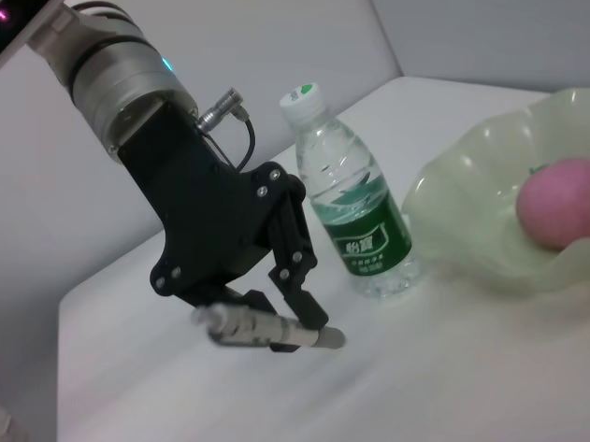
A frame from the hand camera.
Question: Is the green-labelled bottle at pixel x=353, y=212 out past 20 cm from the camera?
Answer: Yes.

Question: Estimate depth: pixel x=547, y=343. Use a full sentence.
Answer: From the viewpoint of this photo, pixel x=547, y=343 is 35.1 cm away.

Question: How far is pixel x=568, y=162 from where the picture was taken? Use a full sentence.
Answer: The camera sees pixel x=568, y=162 at a depth of 39.1 cm.

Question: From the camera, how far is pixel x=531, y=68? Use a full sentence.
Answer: The camera is separated from pixel x=531, y=68 by 62.1 cm.

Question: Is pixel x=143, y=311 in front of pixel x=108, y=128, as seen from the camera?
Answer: No.

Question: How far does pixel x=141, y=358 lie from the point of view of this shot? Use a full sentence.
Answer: The camera is separated from pixel x=141, y=358 by 56.0 cm.

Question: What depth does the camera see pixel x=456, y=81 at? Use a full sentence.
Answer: The camera is separated from pixel x=456, y=81 by 75.0 cm.

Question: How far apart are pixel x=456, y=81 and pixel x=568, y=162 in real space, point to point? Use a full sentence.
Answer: From pixel x=456, y=81 to pixel x=568, y=162 it is 38.8 cm.

